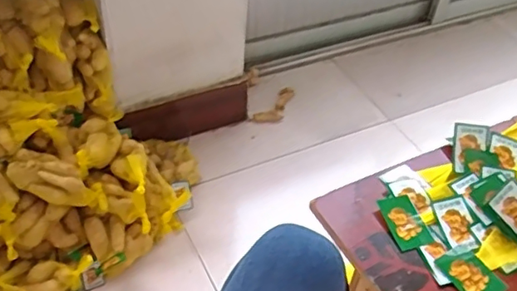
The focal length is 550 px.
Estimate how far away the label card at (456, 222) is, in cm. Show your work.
Opposite edges: (446, 199), (467, 244)
Actual size: about 5.1 cm
Size in pixels = sqrt((467 - 446)^2 + (244 - 199)^2) = 50 px
Distance = focal length * actual size / size in pixels = 550 * 5.1 / 50 = 56.1 cm
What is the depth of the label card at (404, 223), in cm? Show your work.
Opposite edges: (387, 197), (417, 248)
Actual size: about 6.1 cm
Size in pixels = sqrt((417 - 387)^2 + (248 - 197)^2) = 59 px
Distance = focal length * actual size / size in pixels = 550 * 6.1 / 59 = 56.9 cm
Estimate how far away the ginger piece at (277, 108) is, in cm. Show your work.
Opposite edges: (256, 122), (293, 89)
Actual size: about 12.5 cm
Size in pixels = sqrt((293 - 256)^2 + (122 - 89)^2) = 50 px
Distance = focal length * actual size / size in pixels = 550 * 12.5 / 50 = 137.5 cm
